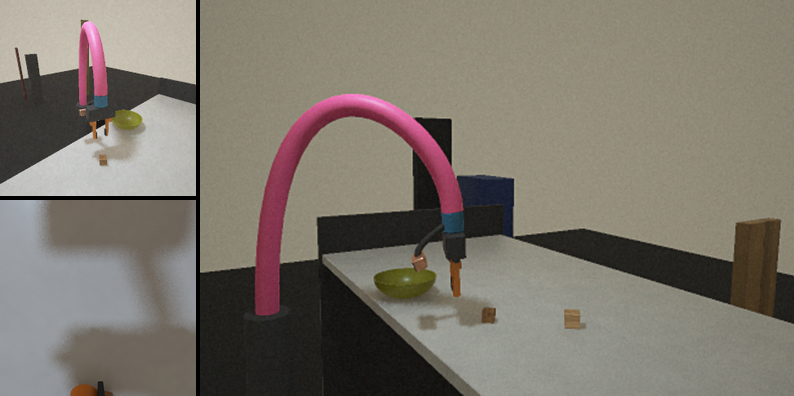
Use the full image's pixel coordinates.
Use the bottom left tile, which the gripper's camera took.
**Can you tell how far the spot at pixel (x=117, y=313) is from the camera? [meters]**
Looking through the camera, the spot at pixel (x=117, y=313) is about 0.14m away.

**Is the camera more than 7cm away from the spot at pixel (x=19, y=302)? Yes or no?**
yes

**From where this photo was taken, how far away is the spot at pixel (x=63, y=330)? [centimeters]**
The spot at pixel (x=63, y=330) is at a depth of 14cm.

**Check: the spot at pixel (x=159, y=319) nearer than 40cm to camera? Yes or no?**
yes

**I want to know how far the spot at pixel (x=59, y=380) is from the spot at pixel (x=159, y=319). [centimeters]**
The Euclidean distance from the spot at pixel (x=59, y=380) to the spot at pixel (x=159, y=319) measures 8cm.

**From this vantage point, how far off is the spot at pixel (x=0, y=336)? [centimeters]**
In camera coordinates, the spot at pixel (x=0, y=336) has a depth of 14cm.

